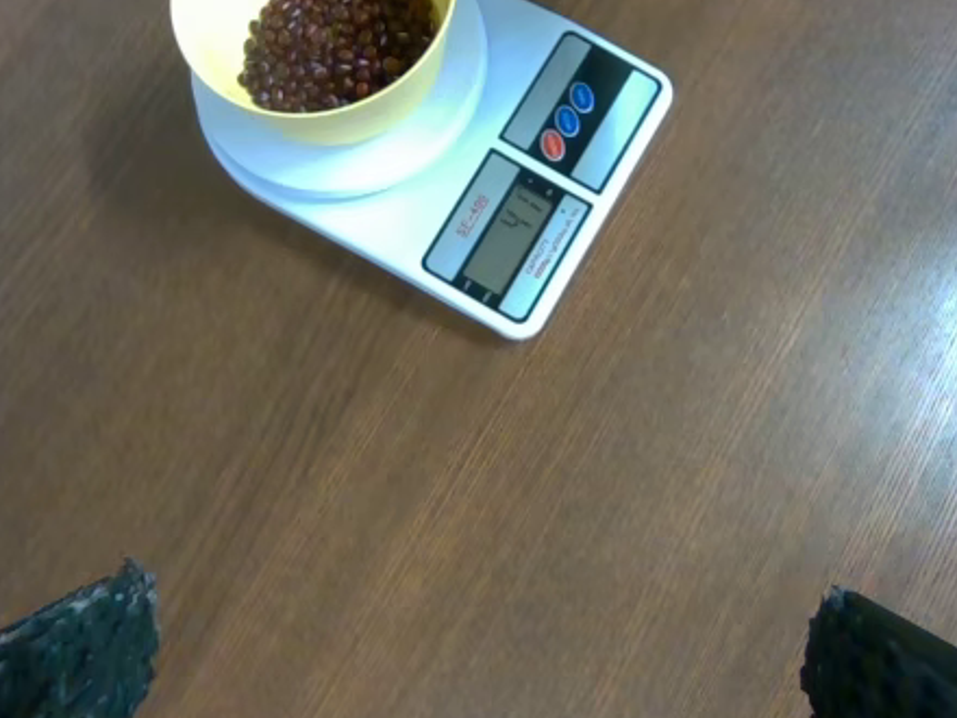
<question>Please find the distance between the white scale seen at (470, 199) and the gripper's fingertips. In millimetres, please.</question>
<answer>It's 263 millimetres.</answer>
